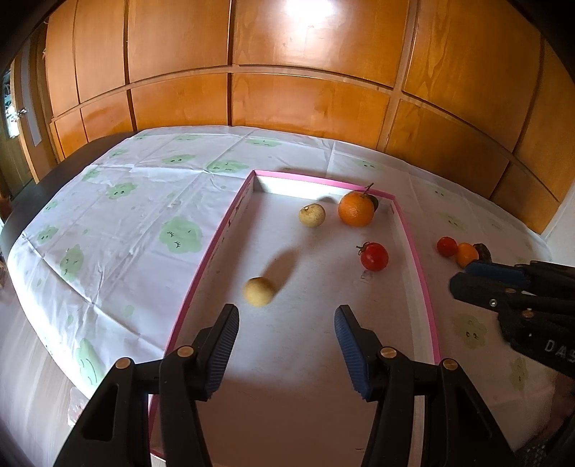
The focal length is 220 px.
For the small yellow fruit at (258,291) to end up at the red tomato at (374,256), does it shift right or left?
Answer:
right
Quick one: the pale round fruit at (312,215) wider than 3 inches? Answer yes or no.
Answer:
no
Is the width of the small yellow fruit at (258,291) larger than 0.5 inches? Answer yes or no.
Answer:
yes
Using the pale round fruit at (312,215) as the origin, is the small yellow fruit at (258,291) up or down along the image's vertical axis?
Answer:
down
